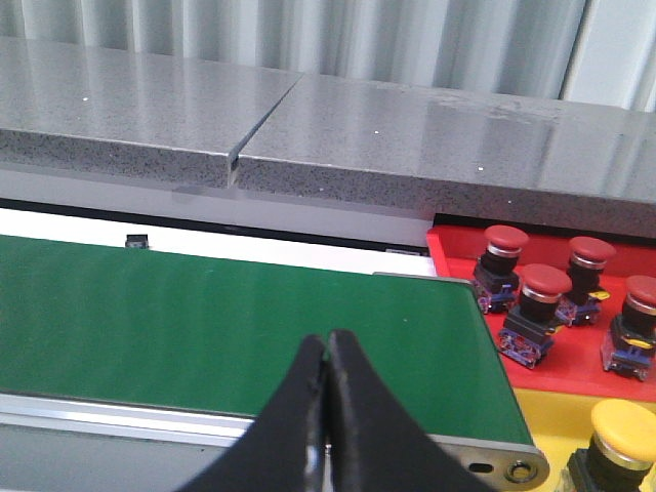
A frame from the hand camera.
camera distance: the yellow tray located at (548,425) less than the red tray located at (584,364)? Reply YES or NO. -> YES
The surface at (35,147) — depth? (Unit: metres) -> It's 0.536 m away.
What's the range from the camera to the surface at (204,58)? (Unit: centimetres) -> It's 111.0 cm away.
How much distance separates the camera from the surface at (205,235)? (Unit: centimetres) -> Somewhere near 56.1 cm.
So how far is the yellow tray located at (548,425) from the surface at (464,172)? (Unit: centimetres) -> The distance is about 27.7 cm.
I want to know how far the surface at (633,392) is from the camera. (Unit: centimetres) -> I'd say 38.6 cm.
